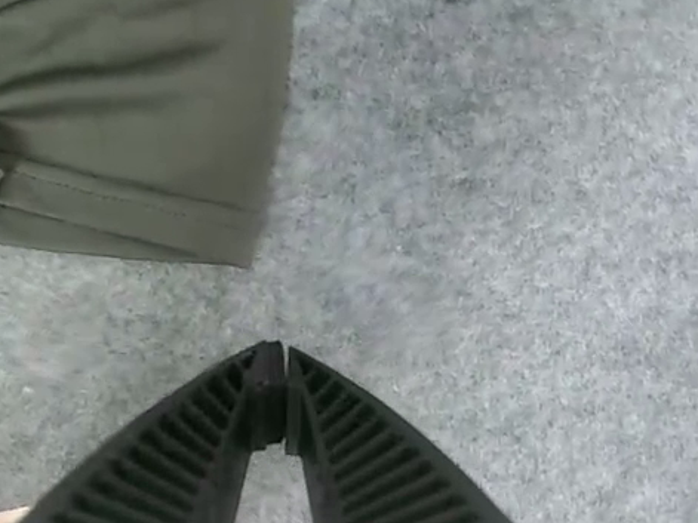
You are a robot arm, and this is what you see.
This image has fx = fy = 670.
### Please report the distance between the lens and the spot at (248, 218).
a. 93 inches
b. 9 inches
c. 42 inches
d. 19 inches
b. 9 inches

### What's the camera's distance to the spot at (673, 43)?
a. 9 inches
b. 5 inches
a. 9 inches

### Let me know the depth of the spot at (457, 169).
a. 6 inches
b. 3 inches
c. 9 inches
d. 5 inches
c. 9 inches

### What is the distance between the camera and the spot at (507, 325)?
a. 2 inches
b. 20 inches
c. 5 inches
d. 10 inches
d. 10 inches

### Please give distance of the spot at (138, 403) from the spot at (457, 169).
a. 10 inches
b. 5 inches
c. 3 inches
b. 5 inches

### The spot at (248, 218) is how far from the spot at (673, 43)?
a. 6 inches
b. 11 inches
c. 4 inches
a. 6 inches

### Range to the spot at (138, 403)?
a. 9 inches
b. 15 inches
a. 9 inches

